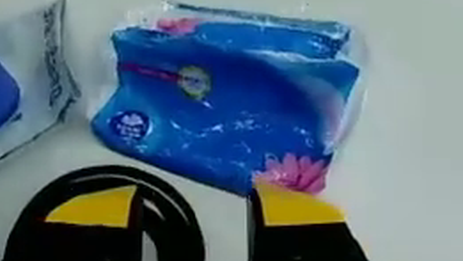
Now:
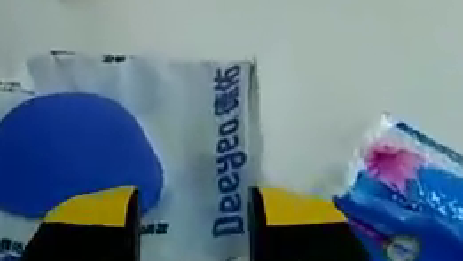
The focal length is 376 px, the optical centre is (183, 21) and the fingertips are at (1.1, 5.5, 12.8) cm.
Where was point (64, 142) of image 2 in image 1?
out of view
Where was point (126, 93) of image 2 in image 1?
out of view
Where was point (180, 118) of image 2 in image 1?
[25, 49]
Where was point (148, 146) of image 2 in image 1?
[5, 72]
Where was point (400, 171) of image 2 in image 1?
[181, 30]
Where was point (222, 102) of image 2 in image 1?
[48, 28]
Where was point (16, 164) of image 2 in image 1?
out of view
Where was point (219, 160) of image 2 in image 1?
[47, 60]
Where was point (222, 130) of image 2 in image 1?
[48, 43]
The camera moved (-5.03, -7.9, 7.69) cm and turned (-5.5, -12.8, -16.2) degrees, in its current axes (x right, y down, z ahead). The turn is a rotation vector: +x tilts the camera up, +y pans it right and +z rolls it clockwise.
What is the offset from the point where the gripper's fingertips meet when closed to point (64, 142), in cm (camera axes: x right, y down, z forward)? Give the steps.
Same point in image 1: out of view, so can't triangulate
Depth by eye ≈ 18.4 cm
Right of the camera ≈ -6.3 cm
Down from the camera ≈ 6.4 cm
Offset = (right, down, depth) − fingertips = (-6.3, 6.4, 18.4) − (1.1, 5.5, 12.8) = (-7.4, 0.9, 5.6) cm
Between the fingers? no
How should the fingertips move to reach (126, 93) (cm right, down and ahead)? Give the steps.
Same point in image 1: out of view, so can't triangulate
Depth by eye ≈ 20.6 cm
Right of the camera = (x − centre x) × depth ÷ focal length = (126 − 183) × 20.6 ÷ 376 = -3.1 cm
Down from the camera = (y − centre y) × depth ÷ focal length = (93 − 21) × 20.6 ÷ 376 = 3.9 cm
Offset = (right, down, depth) − fingertips = (-3.1, 3.9, 20.6) − (1.1, 5.5, 12.8) = (-4.2, -1.6, 7.8) cm
Between the fingers? no
